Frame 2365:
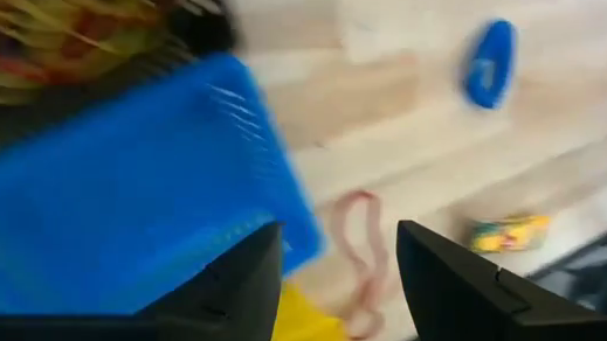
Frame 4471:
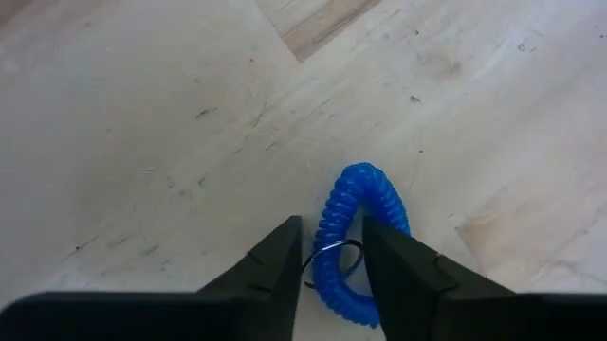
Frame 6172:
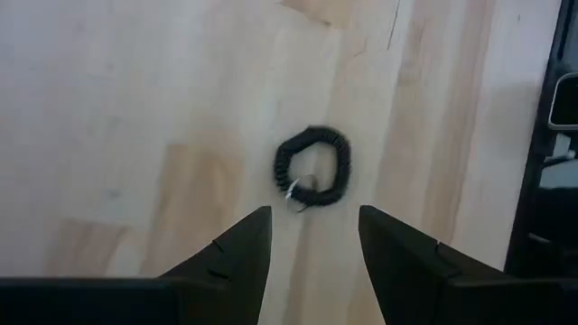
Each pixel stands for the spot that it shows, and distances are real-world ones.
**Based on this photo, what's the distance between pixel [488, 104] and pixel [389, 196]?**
about 4.4 inches

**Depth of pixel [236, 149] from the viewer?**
about 6.7 inches

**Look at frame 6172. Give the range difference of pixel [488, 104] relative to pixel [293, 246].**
about 1.7 inches

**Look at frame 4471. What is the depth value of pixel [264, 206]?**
about 3.8 inches

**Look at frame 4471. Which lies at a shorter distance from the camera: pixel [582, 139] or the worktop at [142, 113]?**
the worktop at [142, 113]

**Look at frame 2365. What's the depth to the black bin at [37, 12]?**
about 6.3 inches

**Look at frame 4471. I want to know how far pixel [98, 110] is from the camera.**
about 3.2 inches

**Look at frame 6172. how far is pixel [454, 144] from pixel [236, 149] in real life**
about 6.4 inches

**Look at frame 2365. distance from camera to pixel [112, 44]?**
about 6.8 inches

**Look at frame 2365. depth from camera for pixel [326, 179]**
about 9.8 inches

